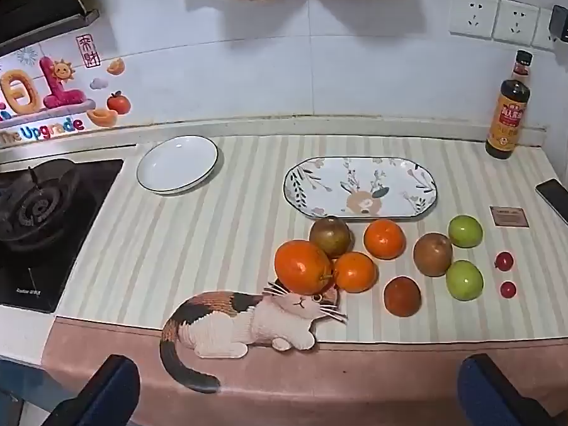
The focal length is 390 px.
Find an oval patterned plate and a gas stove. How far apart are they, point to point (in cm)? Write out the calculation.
Oval patterned plate: pixel (320, 186), depth ≈ 71.0 cm
Gas stove: pixel (9, 240), depth ≈ 64.7 cm
Difference in the image plane ≈ 65.4 cm
Depth difference = 71.0 - 64.7 = 6.3 cm
Total distance = sqrt(difference in the image plane^2 + depth difference^2) = sqrt(65.4^2 + 6.3^2) = 65.7 cm
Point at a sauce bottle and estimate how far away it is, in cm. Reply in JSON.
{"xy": [502, 138], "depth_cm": 71.1}
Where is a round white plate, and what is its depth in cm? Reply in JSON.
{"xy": [181, 163], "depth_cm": 78.3}
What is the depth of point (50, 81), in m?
0.71
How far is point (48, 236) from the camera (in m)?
0.67
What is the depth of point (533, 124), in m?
0.75
